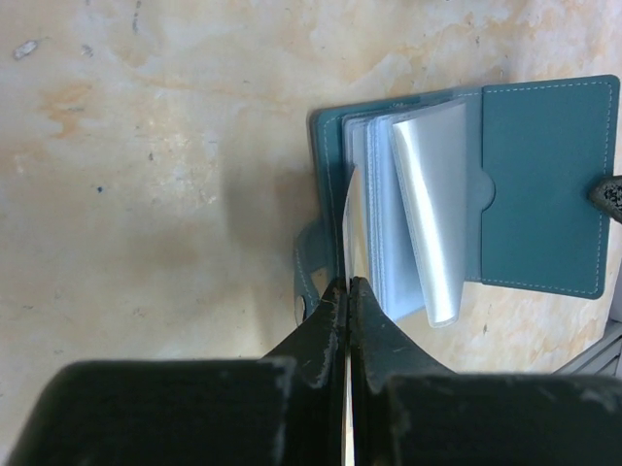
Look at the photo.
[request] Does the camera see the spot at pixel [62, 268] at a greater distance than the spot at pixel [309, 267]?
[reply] No
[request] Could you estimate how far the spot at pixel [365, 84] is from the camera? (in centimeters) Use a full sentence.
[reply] The estimated depth of the spot at pixel [365, 84] from the camera is 16.8 cm.
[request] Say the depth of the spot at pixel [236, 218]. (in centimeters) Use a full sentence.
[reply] The spot at pixel [236, 218] appears at a camera distance of 14.8 cm.
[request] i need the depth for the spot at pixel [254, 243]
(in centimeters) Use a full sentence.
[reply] The spot at pixel [254, 243] has a depth from the camera of 15.5 cm.
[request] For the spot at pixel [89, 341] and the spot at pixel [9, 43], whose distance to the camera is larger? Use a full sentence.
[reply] From the camera's viewpoint, the farther of the spot at pixel [89, 341] and the spot at pixel [9, 43] is the spot at pixel [89, 341].
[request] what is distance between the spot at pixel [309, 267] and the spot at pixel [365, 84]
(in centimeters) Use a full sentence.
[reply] A string stretched from the spot at pixel [309, 267] to the spot at pixel [365, 84] would measure 7.8 cm.
